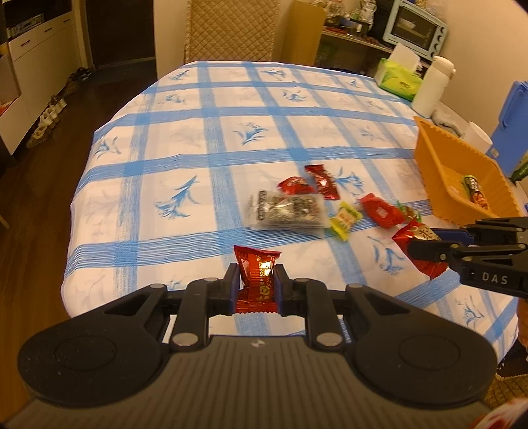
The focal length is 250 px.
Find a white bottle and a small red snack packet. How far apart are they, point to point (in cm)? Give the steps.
White bottle: pixel (431, 87), depth ≈ 47.6 cm
Small red snack packet: pixel (255, 276), depth ≈ 15.0 cm
Gap across the image ≈ 59.6 cm
Depth gap = 47.6 − 15.0 = 32.6 cm
Straight-line distance = √(gap across the image² + depth gap²) = √(59.6² + 32.6²) = 67.9 cm
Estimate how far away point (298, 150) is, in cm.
34.9
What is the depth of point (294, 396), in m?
0.040
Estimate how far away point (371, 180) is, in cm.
33.3
